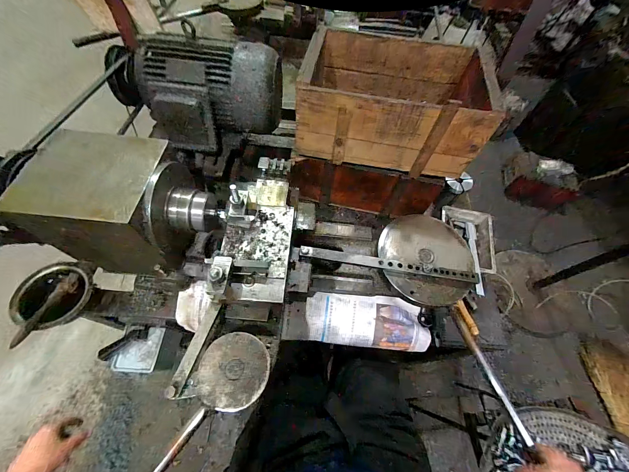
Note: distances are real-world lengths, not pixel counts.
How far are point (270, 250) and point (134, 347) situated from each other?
0.410 meters

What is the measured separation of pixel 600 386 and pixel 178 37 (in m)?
2.088

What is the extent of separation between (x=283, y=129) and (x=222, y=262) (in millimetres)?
483

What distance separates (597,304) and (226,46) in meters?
2.026

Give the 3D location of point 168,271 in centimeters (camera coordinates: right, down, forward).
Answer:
(-26.0, 6.3, 47.6)

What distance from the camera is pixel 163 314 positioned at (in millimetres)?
593

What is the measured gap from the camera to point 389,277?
496 mm

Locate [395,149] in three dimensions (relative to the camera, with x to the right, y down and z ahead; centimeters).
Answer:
(16.2, -17.4, 53.3)

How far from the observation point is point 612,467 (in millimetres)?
533

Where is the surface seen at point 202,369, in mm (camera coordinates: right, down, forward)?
(-160, 190, 378)

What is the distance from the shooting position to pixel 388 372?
21.91 inches

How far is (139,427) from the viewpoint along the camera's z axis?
104.8cm

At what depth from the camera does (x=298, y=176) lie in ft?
2.180

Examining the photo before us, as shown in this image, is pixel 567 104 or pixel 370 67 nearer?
pixel 370 67

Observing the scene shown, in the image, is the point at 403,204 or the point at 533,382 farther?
the point at 533,382

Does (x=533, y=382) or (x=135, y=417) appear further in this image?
(x=533, y=382)

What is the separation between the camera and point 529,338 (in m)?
1.359

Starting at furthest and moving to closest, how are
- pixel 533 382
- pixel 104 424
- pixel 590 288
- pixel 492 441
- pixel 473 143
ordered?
pixel 590 288 → pixel 533 382 → pixel 104 424 → pixel 492 441 → pixel 473 143

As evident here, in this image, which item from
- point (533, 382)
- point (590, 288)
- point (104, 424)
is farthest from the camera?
point (590, 288)

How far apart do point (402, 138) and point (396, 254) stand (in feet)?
0.727

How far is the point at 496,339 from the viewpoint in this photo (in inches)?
52.99

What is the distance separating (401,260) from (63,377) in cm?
146.5

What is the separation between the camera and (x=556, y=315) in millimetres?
1370
